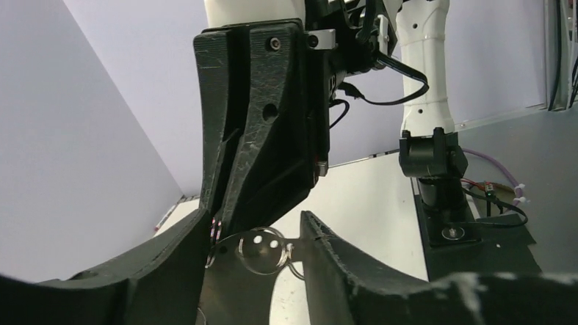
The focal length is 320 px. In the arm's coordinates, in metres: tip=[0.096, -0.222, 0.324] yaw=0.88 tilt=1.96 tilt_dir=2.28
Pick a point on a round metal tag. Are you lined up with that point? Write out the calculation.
Round metal tag: at (265, 250)
Where the gripper would land, going straight down: (261, 231)
Gap right in the picture ≈ -0.001 m
Gap up in the picture ≈ -0.007 m
Picture right, in the arm's axes = (cos(yaw), sin(yaw)) = (cos(0.88), sin(0.88)) = (0.637, 0.771)
Picture up, in the arm's axes = (-sin(yaw), cos(yaw)) = (-0.771, 0.637)
Move = gap right · picture right + gap up · picture up = -0.001 · (0.637, 0.771) + (-0.007) · (-0.771, 0.637) = (0.005, -0.005) m
New position = tip + move = (0.096, -0.222) + (0.005, -0.005) = (0.101, -0.227) m
Distance to move = √(0.005² + (-0.005)²) = 0.007 m
Lined up (within 0.02 m)? 0.007 < 0.02, so yes
